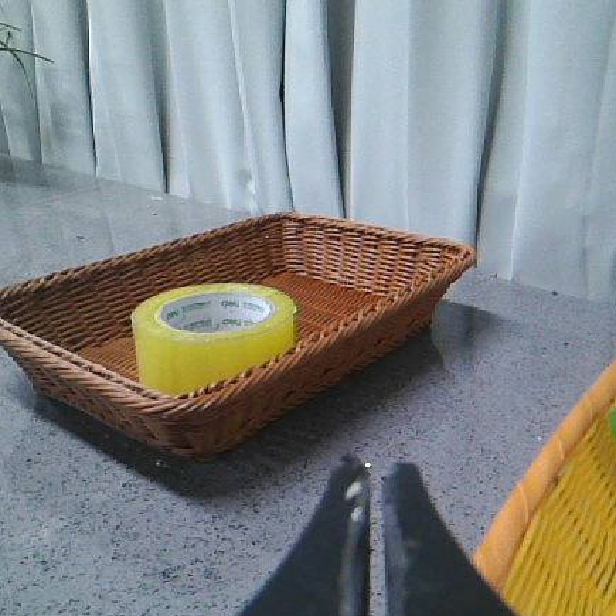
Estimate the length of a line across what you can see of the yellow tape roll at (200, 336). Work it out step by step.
Actual span ≈ 10.4 cm
Edges: (136, 347), (294, 322)
Apparent span = √((294 − 136)² + (347 − 322)²) = 160 px
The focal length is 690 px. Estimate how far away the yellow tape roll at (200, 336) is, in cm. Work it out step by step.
Distance from the camera = focal length × actual span / apparent span = 690 × 10.4 / 160 = 44.9 cm
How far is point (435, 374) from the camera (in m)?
0.531
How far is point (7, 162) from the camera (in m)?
1.257
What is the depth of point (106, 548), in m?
0.357
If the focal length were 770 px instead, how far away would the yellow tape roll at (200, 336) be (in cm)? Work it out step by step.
Distance from the camera = focal length × actual span / apparent span = 770 × 10.4 / 160 = 50.0 cm
